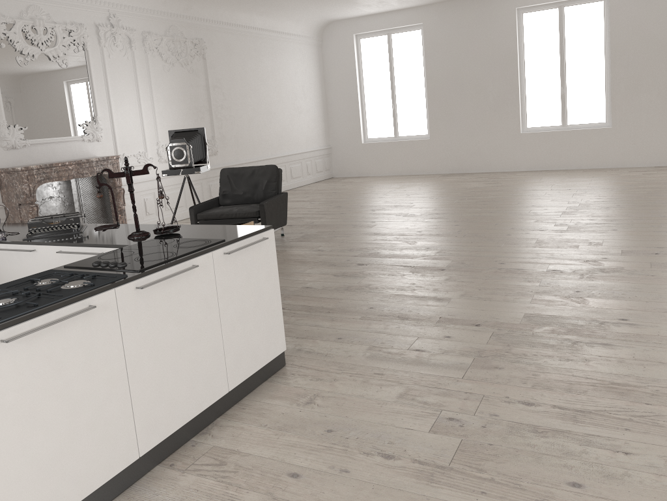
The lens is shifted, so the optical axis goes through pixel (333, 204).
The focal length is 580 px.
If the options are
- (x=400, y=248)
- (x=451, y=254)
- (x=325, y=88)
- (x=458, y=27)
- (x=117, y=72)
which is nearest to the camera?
(x=451, y=254)

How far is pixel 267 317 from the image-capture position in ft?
11.1

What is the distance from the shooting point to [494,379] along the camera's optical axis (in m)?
3.16

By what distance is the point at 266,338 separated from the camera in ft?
11.1

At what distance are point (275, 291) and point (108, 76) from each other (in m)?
6.33

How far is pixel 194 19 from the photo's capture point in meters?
10.1

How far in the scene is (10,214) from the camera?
23.1ft

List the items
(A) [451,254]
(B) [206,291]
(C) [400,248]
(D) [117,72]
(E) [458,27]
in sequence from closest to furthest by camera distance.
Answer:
(B) [206,291] → (A) [451,254] → (C) [400,248] → (D) [117,72] → (E) [458,27]

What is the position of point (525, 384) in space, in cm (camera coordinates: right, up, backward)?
(103, -96, -307)

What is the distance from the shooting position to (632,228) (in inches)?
251

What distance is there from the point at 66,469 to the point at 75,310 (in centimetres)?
60

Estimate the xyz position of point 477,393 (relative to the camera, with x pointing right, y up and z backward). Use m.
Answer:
(0.76, -0.99, -3.02)

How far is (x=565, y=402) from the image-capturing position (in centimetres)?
285

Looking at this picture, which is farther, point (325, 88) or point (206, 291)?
point (325, 88)

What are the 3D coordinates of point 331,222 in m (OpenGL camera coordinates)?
(-0.02, -0.26, -8.41)

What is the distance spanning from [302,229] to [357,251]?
1.77 meters

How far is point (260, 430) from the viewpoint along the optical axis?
9.32ft

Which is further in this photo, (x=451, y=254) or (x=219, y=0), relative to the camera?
(x=219, y=0)

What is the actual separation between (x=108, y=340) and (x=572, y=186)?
8.93 metres

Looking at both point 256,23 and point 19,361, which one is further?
point 256,23

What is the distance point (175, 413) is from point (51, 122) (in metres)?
6.19

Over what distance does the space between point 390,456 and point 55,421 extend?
1375mm

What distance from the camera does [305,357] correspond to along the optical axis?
368 cm
